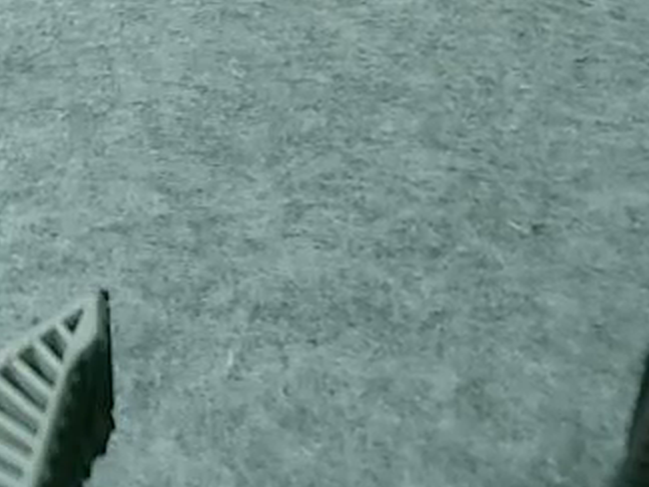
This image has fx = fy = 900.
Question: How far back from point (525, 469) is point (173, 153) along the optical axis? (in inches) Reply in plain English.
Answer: Relative to the camera, point (173, 153) is deeper than point (525, 469) by 2.1 inches.

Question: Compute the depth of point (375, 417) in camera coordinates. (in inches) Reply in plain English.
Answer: The z-distance from the camera to point (375, 417) is 9.1 inches.

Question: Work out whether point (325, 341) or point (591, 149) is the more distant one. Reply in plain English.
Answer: Measured from the camera, the farther of point (325, 341) and point (591, 149) is point (591, 149).

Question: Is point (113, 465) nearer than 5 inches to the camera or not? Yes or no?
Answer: No.

